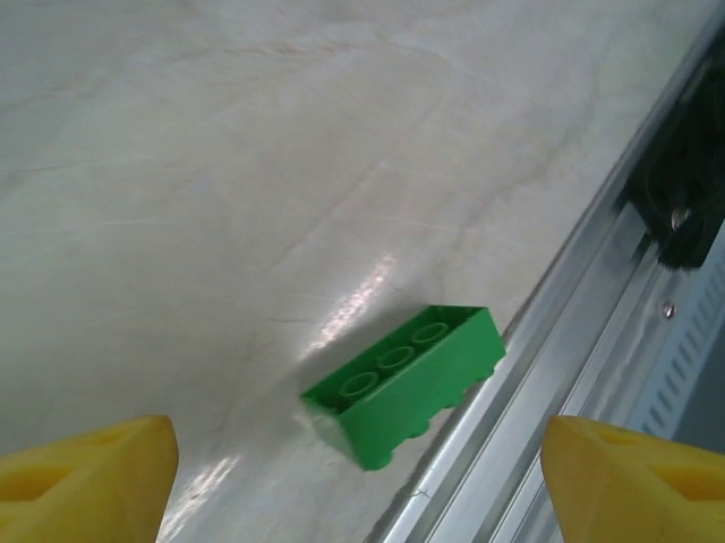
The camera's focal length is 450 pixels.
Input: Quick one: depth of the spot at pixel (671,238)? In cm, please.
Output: Around 24.5 cm.
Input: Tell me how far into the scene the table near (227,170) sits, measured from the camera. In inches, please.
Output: Depth: 5.6 in.
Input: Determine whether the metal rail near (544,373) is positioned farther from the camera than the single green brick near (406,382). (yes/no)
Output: Yes
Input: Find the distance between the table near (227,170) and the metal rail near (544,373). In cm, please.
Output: Best guess: 16.0 cm.
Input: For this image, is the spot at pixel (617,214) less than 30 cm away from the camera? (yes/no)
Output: Yes
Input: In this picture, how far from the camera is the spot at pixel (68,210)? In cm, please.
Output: Somewhere near 12.2 cm.
